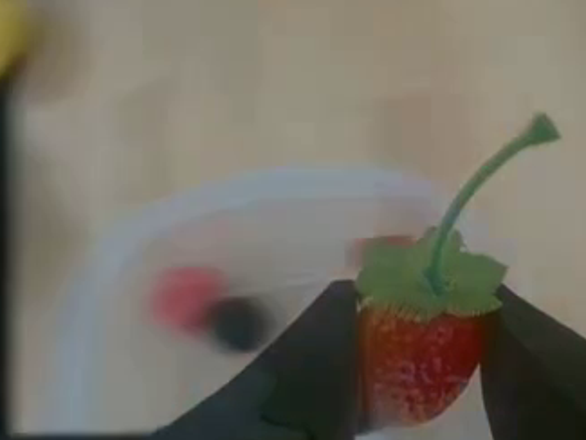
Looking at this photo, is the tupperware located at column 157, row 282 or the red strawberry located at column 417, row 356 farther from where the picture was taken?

The tupperware lies farther out.

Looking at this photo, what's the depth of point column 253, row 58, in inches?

It's roughly 11.2 inches from the lens.

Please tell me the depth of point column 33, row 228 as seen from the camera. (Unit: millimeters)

311 millimeters.

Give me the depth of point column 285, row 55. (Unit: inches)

Looks like 11.0 inches.

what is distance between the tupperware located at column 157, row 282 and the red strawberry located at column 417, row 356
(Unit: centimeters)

It comes to 20.3 centimeters.

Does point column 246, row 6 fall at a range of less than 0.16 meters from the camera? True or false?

False

